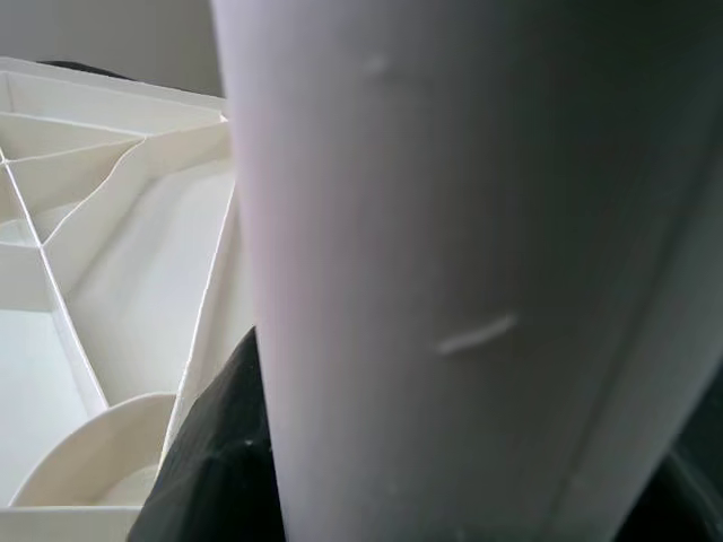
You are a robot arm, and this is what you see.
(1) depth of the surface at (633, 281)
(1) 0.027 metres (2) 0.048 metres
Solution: (2)
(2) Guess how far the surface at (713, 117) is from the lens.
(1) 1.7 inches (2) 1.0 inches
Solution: (1)
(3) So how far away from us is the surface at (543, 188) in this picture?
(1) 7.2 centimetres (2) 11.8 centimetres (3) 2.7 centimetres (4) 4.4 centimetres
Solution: (4)
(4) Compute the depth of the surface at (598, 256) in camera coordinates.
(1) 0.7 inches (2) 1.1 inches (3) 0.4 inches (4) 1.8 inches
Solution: (4)
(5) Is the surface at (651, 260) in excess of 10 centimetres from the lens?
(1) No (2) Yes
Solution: (1)
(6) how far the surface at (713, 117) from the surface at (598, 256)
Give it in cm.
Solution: 1.6 centimetres
